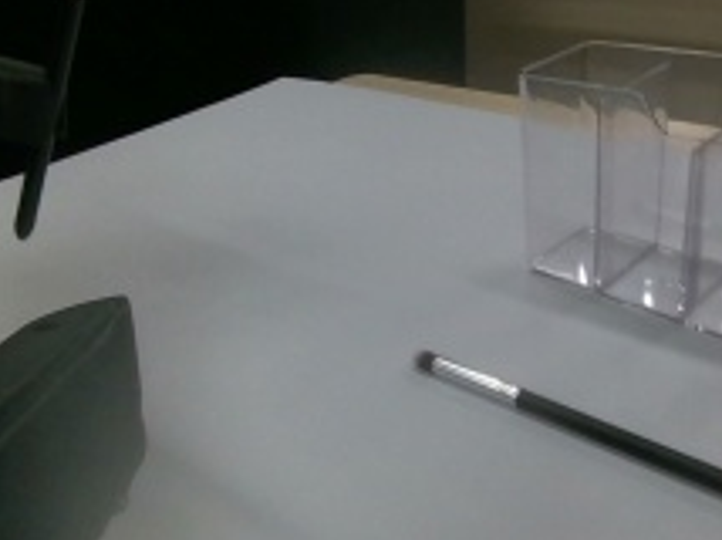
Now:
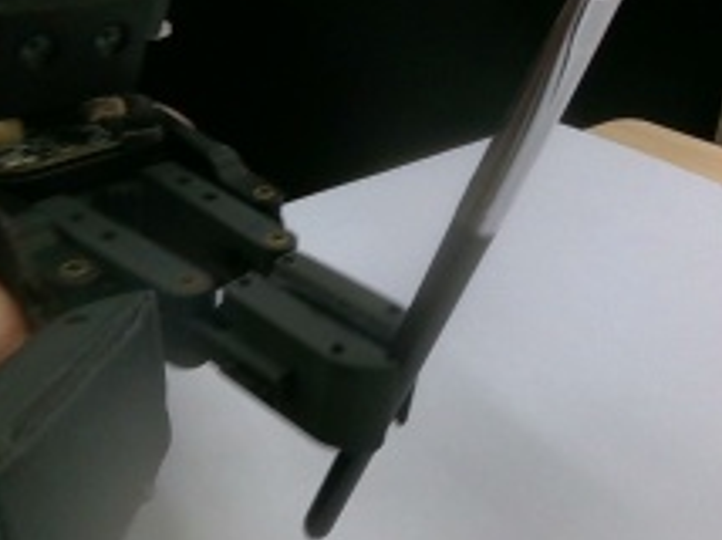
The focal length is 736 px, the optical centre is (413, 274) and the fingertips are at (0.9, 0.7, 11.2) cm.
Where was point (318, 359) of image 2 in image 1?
[3, 82]
